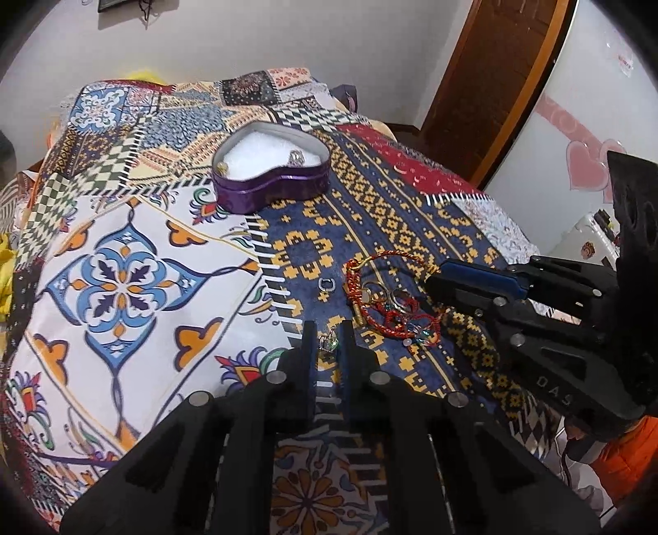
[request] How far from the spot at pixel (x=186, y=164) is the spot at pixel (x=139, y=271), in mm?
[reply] Just about 126mm.
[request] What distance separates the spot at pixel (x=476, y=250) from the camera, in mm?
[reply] The depth is 188mm.
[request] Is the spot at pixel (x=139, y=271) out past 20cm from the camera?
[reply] nope
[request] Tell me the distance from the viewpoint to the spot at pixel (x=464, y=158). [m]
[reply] That's 1.577m.
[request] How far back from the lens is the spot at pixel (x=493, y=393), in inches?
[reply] Around 4.6in.
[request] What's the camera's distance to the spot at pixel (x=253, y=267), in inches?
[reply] About 6.3in.
